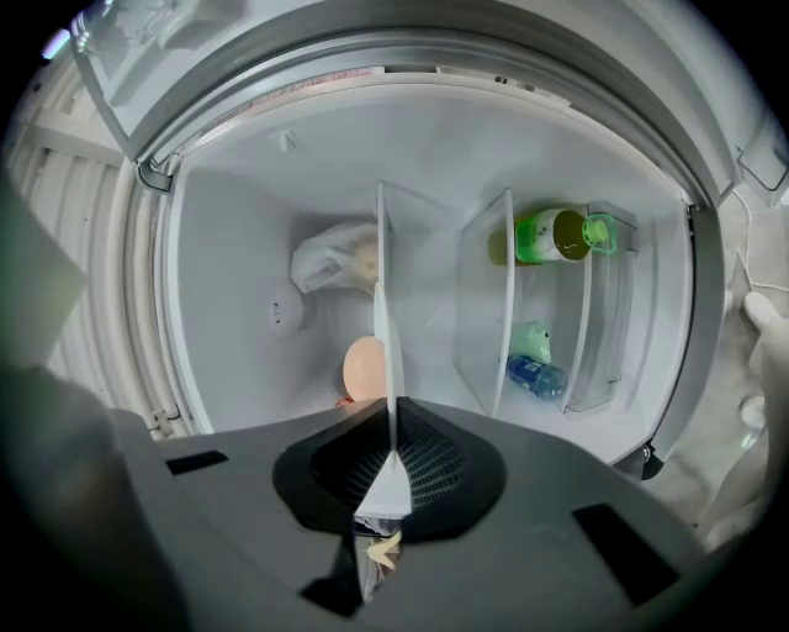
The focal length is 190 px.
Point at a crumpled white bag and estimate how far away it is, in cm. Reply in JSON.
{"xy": [329, 259], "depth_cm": 35.7}
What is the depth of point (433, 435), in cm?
7.0
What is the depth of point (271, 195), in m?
0.243
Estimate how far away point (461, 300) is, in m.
0.537
